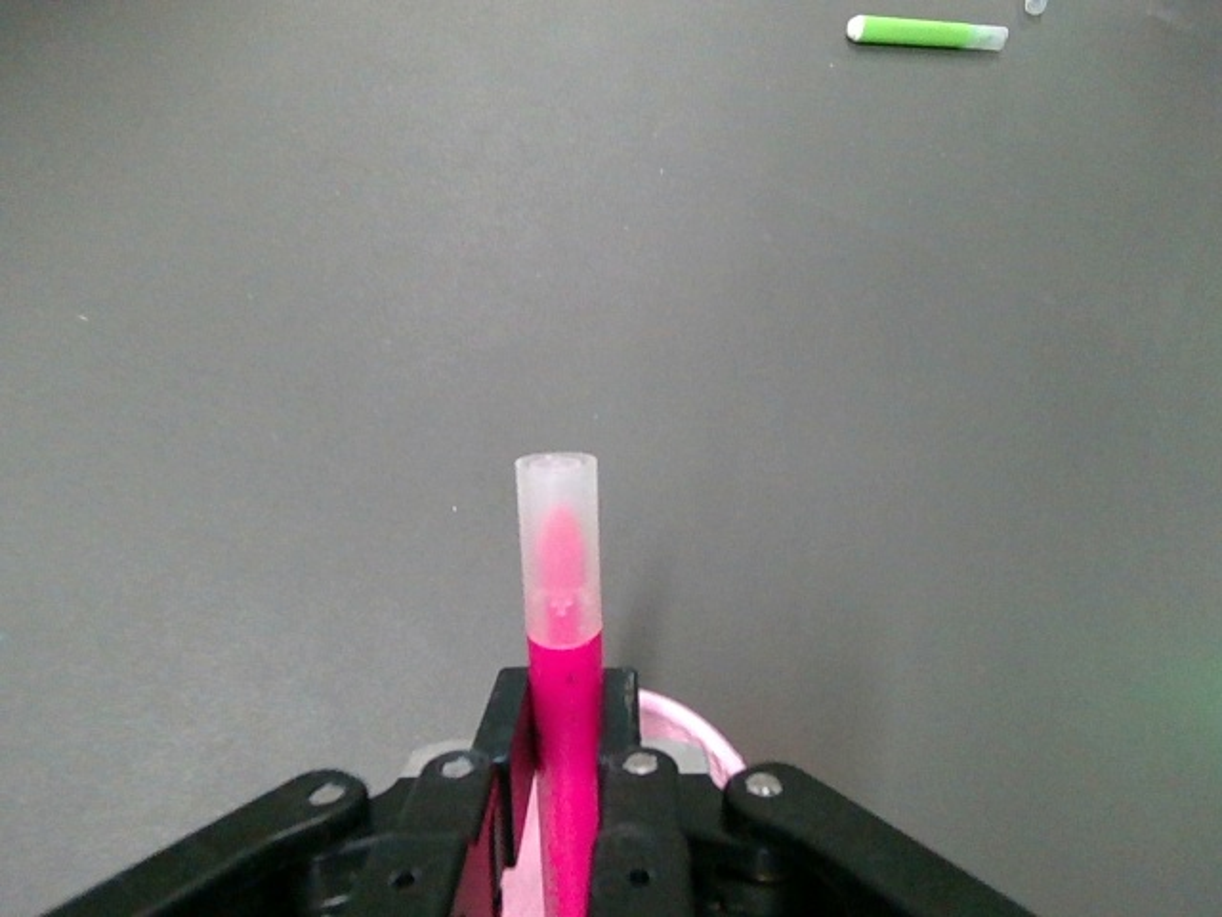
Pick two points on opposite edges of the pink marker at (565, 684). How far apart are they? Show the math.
True size ≈ 1.4 cm
Opposite edges: (532, 685), (601, 683)
Size in the image = √((601 − 532)² + (685 − 683)²) = 69 px
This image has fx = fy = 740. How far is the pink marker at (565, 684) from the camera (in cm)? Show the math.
Distance = focal length × true size ÷ size in the image = 740 × 1.4 ÷ 69 = 15.0 cm
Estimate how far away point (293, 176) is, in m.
0.369
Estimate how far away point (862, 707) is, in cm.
32.1
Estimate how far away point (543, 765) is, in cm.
15.4
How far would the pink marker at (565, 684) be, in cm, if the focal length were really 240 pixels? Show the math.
Distance = focal length × true size ÷ size in the image = 240 × 1.4 ÷ 69 = 4.9 cm
